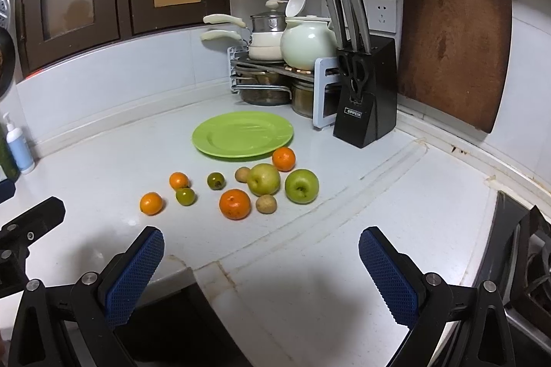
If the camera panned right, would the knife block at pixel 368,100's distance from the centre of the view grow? no
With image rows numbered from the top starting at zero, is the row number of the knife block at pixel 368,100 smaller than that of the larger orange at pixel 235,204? yes
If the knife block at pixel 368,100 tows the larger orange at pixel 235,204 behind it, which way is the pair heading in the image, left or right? right
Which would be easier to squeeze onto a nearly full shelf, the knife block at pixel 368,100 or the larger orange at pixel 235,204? the larger orange
